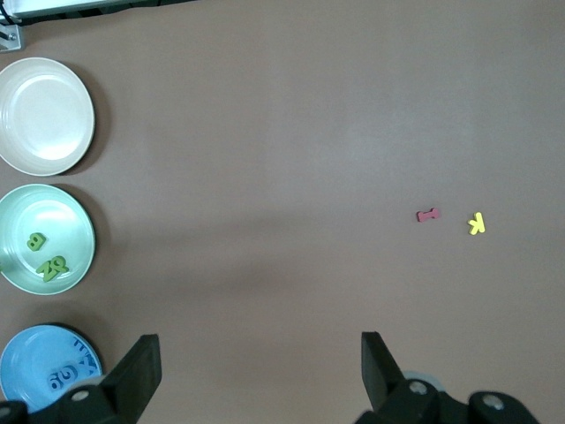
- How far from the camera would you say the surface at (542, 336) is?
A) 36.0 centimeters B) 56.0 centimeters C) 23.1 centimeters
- B
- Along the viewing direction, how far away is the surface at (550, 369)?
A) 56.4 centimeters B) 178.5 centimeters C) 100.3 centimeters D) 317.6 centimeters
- A
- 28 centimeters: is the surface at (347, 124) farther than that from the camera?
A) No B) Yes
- B
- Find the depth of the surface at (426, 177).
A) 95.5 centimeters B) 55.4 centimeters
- B
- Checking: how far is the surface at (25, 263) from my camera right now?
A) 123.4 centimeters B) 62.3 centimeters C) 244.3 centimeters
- B
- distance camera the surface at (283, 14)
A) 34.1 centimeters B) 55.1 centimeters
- B
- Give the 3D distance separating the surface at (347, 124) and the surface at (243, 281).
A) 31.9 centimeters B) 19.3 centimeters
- A
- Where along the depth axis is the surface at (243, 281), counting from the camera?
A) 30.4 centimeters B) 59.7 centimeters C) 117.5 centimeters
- B
